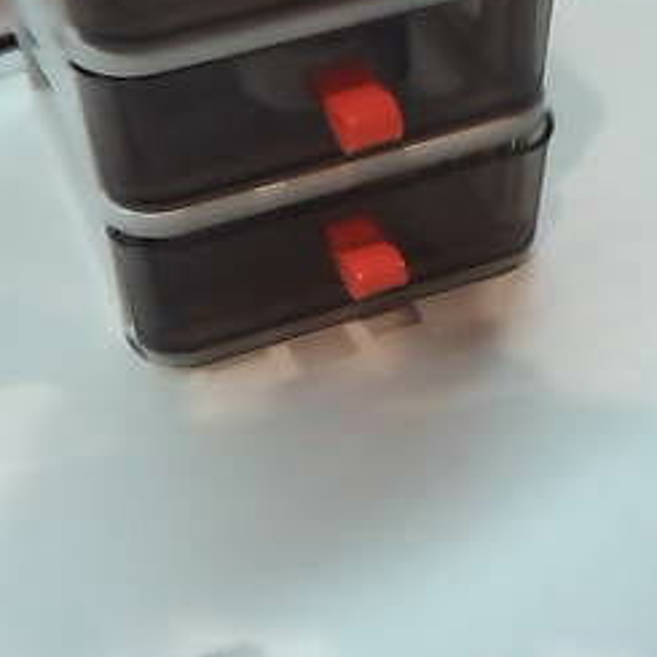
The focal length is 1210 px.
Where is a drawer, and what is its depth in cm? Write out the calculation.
Pixel: (234, 288)
Opposite edges: (124, 305), (536, 196)
Apparent size = sqrt((536 - 124)^2 + (305 - 196)^2) = 426 px
True size ≈ 12.6 cm
Distance = focal length * true size / apparent size = 1210 * 12.6 / 426 = 35.8 cm
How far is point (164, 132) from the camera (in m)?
0.31
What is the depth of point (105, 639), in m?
0.29
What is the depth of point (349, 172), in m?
0.33
